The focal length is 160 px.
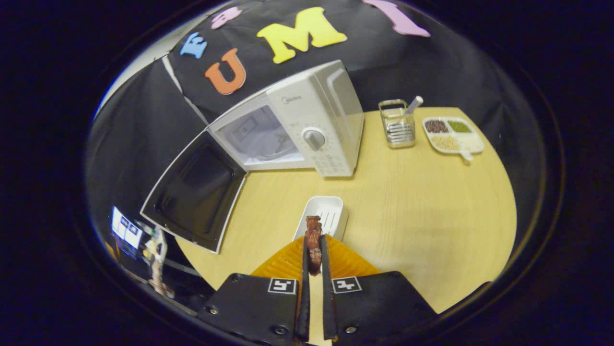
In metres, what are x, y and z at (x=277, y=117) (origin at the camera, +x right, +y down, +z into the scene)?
(-0.053, -0.115, 0.246)

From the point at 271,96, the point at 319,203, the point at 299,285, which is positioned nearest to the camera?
the point at 299,285

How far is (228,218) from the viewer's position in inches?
16.19

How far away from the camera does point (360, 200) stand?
11.32 inches

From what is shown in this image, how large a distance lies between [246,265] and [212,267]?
0.159 meters

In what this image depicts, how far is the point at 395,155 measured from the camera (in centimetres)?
32.1

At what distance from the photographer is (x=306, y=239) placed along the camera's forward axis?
133 millimetres

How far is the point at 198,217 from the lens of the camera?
13.03 inches

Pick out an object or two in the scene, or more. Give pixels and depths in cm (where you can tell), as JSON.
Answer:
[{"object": "wire holder", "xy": [397, 124]}, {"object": "small white dish", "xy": [328, 211], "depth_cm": 26.4}, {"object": "wooden table", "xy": [422, 202], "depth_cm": 22.1}, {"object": "divided plate", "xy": [453, 134]}, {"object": "microwave oven", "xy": [307, 125], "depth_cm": 24.2}]

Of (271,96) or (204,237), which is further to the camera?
(204,237)

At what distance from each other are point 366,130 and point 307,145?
0.250m

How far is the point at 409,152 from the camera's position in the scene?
0.309 m

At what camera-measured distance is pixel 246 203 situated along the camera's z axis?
0.440m

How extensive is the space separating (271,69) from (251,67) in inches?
4.55

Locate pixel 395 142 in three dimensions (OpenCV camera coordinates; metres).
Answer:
(0.208, -0.092, 0.320)

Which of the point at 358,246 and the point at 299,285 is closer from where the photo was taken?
the point at 299,285

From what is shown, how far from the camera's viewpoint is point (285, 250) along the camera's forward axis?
11.2cm

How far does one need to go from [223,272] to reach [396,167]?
52.4cm
